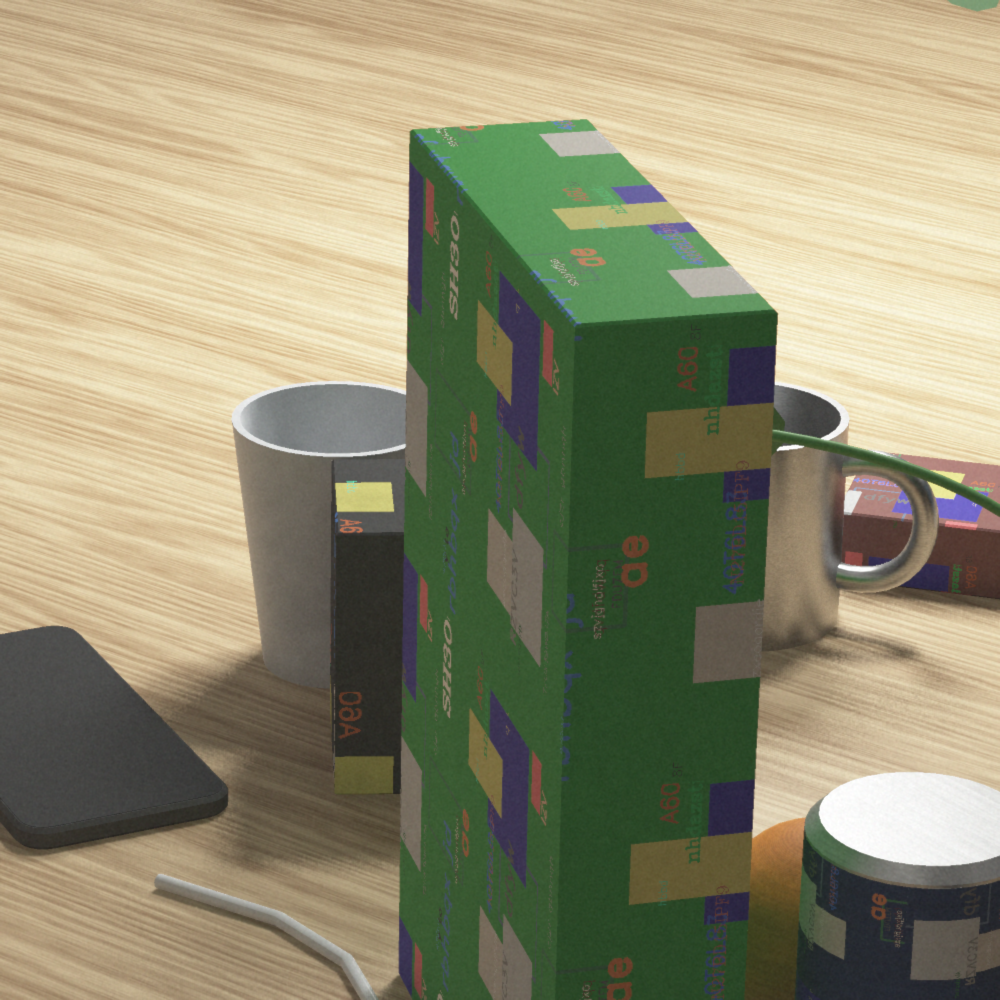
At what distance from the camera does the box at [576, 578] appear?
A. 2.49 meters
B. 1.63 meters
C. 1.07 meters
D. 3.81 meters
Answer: C
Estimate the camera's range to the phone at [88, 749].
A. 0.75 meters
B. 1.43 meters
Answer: B
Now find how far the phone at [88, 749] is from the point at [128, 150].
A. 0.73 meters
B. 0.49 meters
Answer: A
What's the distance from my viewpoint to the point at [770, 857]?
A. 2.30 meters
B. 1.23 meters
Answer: B
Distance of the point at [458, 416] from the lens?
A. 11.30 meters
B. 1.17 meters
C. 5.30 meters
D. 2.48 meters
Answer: B
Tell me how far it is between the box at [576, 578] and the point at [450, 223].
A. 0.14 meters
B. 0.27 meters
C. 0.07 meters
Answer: A
